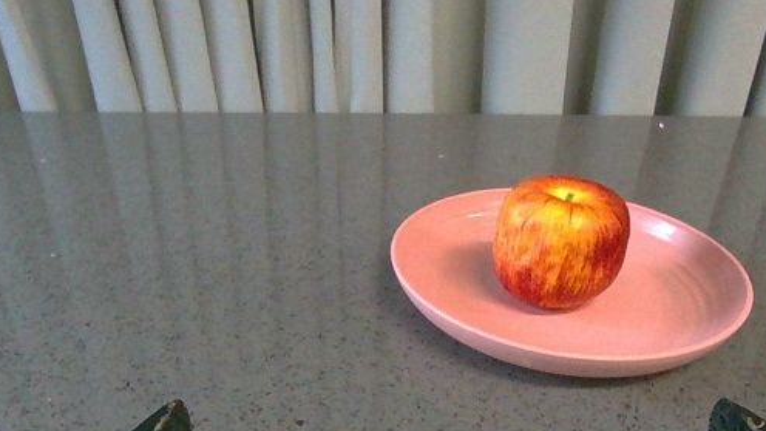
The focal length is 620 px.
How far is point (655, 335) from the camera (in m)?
0.321
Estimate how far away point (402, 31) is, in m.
0.674
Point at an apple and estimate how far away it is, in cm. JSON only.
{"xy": [561, 241], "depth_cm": 30.3}
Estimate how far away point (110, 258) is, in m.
0.401
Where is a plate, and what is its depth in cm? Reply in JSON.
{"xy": [688, 295], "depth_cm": 34.8}
